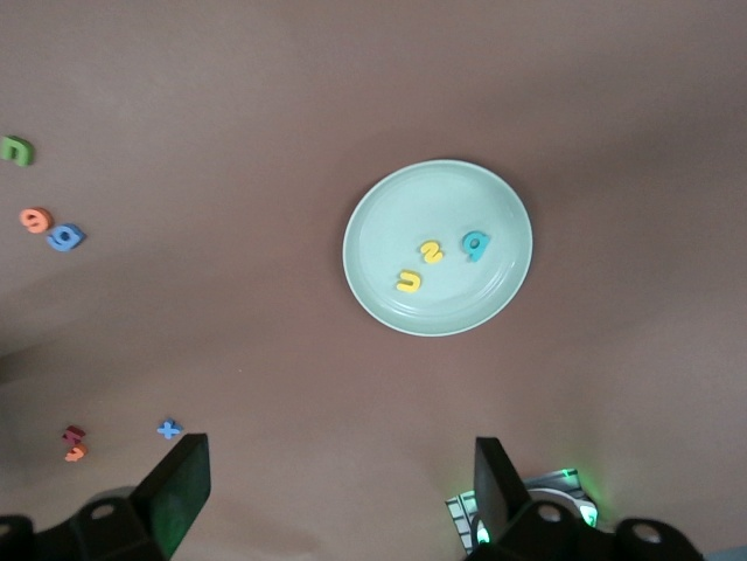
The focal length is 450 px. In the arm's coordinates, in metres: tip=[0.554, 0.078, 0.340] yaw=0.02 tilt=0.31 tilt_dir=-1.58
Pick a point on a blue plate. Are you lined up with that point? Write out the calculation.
Blue plate: at (449, 203)
Going straight down, the gripper lands at: (364, 211)
Gap right in the image ≈ 0.088 m
Gap up in the image ≈ 0.003 m
Image right, in the arm's axes = (cos(yaw), sin(yaw)) = (cos(0.02), sin(0.02)) = (1.000, 0.020)
Image up, in the arm's axes = (-sin(yaw), cos(yaw)) = (-0.020, 1.000)
Move = gap right × image right + gap up × image up = 0.088 × (1.000, 0.020) + 0.003 × (-0.020, 1.000) = (0.088, 0.005) m
New position = tip + move = (0.554, 0.078) + (0.088, 0.005) = (0.642, 0.083) m
Length of the move = √(0.088² + 0.005²) = 0.088 m
Lined up (within 0.02 m)? 0.088 ≥ 0.02, so no
